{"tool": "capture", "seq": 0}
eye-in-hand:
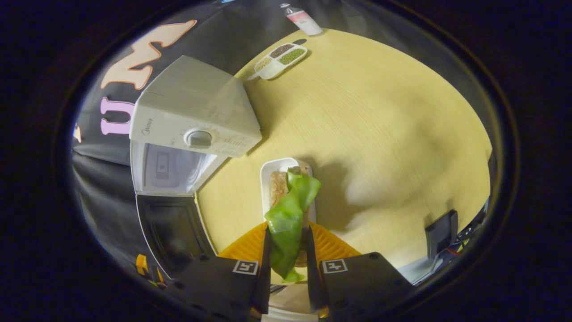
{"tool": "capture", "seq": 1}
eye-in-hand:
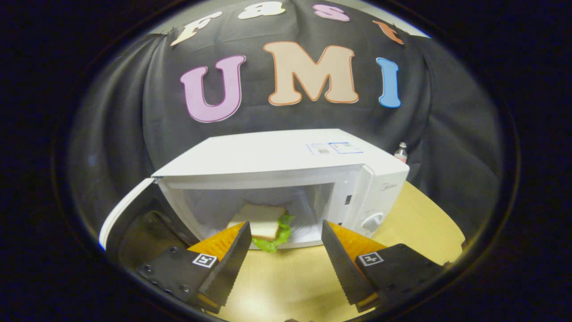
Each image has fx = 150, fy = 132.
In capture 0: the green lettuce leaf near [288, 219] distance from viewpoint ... 0.102 metres.
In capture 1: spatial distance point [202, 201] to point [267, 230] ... 0.193 metres.
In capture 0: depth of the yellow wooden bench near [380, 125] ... 0.168 metres.
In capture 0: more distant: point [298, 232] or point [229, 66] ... Point [229, 66].
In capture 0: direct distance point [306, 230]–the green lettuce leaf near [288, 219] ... 0.031 metres.
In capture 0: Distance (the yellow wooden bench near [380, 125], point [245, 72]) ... 0.459 metres.
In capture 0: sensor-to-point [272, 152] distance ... 0.270 metres.
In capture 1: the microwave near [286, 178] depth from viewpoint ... 0.173 metres.
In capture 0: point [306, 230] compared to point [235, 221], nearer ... Point [306, 230].
